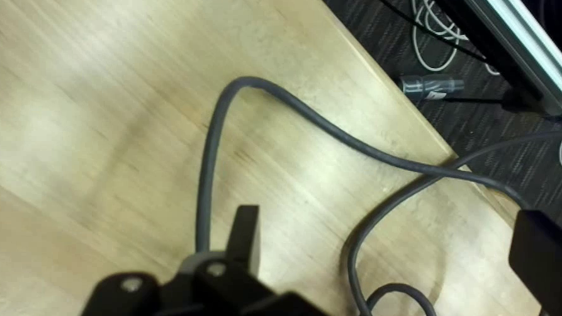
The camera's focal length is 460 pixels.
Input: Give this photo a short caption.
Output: Dark cable looping across a wooden surface
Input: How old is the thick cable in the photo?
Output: The photo doesn't show how old the cable is, so I can't tell.
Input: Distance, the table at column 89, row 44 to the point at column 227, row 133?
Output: 80 millimeters
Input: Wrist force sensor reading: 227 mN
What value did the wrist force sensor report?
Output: 227 mN
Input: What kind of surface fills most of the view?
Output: It is a smooth, light-coloured wooden surface, like a tabletop.
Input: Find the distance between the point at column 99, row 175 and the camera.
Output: 242 millimeters
